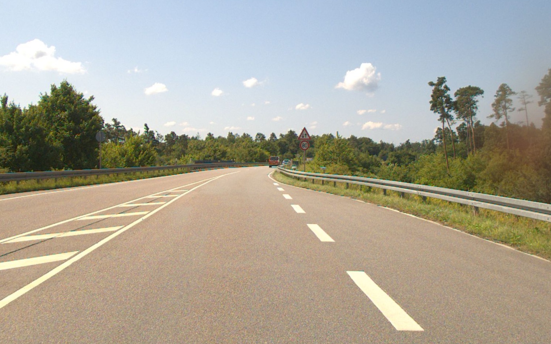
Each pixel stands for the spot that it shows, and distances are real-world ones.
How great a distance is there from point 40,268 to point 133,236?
3.47 metres

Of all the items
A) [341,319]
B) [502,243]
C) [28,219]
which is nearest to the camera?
[341,319]

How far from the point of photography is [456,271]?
351 inches

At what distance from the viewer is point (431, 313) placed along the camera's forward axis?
6394 millimetres

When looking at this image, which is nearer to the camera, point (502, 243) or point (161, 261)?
point (161, 261)

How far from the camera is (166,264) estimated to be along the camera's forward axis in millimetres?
9031

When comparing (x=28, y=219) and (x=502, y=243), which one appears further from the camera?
(x=28, y=219)

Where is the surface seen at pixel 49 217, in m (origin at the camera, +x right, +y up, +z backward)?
(-5.48, -1.05, -15.31)

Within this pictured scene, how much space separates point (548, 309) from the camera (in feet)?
22.2

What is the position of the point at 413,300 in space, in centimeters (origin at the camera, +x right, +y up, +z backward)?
(149, -133, -695)

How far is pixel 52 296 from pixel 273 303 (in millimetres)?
2408

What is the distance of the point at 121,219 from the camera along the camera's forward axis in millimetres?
15005

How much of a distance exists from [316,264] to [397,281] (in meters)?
1.46

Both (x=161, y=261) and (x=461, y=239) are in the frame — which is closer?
(x=161, y=261)

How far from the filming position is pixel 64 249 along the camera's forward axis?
33.7 ft

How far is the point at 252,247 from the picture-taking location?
34.9 feet

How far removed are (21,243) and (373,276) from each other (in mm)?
6143

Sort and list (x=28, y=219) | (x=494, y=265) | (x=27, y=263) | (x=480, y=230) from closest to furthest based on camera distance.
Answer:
(x=27, y=263) < (x=494, y=265) < (x=480, y=230) < (x=28, y=219)

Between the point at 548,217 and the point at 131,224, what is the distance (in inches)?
334

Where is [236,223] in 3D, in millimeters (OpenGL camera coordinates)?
(-917, -1128, -14735)

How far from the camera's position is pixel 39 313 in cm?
605

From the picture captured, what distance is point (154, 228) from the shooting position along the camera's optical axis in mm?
13428

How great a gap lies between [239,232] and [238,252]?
8.97ft
